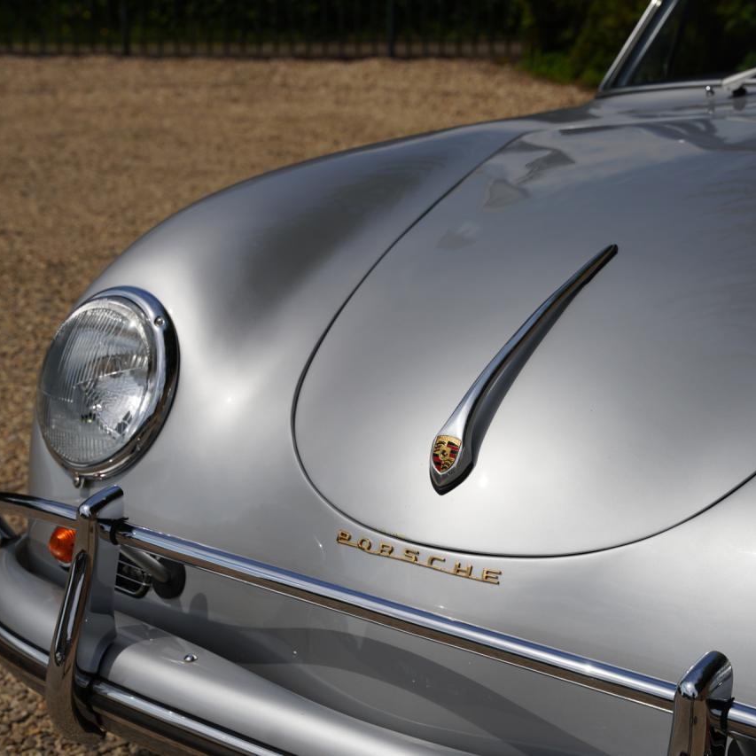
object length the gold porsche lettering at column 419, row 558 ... 15 centimeters
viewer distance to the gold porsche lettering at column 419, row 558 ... 156 centimeters
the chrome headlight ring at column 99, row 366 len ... 21 centimeters
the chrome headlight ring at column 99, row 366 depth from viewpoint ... 179 centimeters
